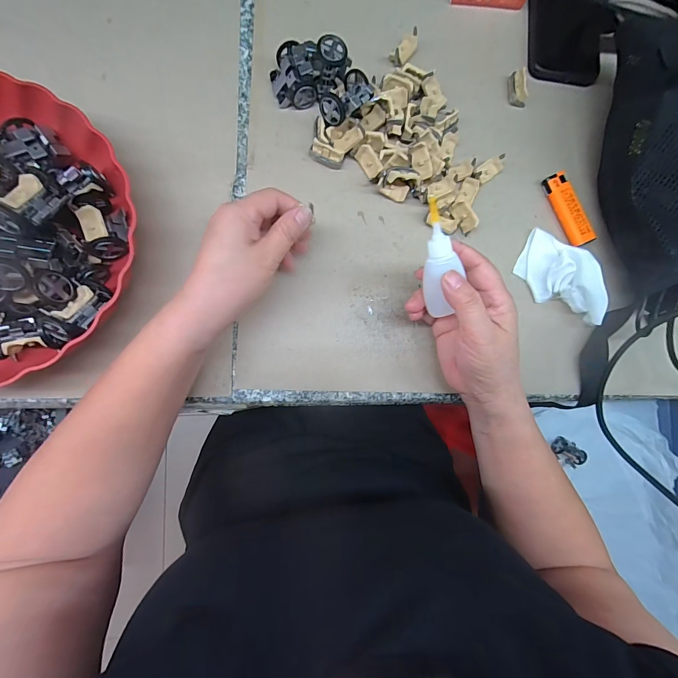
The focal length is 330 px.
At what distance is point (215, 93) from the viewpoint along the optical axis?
0.339m

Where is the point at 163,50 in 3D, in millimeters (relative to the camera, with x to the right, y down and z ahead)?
(-176, -288, 341)

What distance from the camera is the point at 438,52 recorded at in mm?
372

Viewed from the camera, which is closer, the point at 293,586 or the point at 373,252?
the point at 293,586

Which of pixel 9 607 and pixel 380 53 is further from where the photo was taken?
pixel 380 53

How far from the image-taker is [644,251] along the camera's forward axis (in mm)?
315

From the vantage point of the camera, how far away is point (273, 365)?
1.007 ft

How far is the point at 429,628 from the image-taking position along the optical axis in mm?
160

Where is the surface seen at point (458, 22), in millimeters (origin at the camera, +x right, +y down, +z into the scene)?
(132, -350, 377)

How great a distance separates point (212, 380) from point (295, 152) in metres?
0.238

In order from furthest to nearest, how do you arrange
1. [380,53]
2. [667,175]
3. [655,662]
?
[380,53], [667,175], [655,662]

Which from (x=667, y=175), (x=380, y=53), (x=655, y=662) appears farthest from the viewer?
(x=380, y=53)

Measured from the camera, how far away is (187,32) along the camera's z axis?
1.131 feet

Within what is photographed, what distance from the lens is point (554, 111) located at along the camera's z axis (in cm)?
37.8

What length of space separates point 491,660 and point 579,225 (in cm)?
38.1

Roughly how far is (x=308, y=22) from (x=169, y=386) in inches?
15.68

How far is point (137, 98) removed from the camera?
0.325 m

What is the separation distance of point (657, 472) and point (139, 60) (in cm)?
97.9

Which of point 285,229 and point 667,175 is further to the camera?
point 667,175

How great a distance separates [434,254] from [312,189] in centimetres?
15.4

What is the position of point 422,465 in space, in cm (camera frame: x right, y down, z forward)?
(8.6, 13.1, 34.0)

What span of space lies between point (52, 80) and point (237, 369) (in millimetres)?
312

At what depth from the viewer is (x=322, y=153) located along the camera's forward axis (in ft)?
1.084
